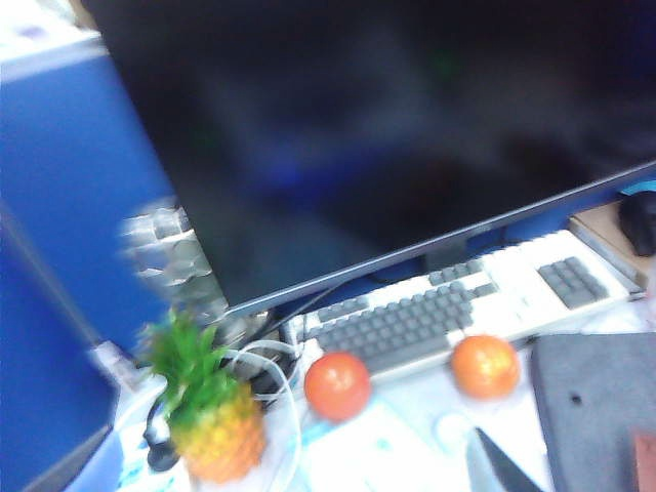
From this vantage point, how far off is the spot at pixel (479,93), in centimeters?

The spot at pixel (479,93) sits 45.1 cm from the camera.

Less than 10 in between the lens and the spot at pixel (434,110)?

Nope

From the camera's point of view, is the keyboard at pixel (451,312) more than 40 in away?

Nope

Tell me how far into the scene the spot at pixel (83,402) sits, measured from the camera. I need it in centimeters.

The spot at pixel (83,402) lies at roughly 63.1 cm from the camera.

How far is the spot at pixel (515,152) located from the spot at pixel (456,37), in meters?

The Euclidean distance from the spot at pixel (515,152) to the spot at pixel (456,37) measures 0.151 m.

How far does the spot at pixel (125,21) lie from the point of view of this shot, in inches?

The distance between the lens and the spot at pixel (125,21) is 13.1 in.

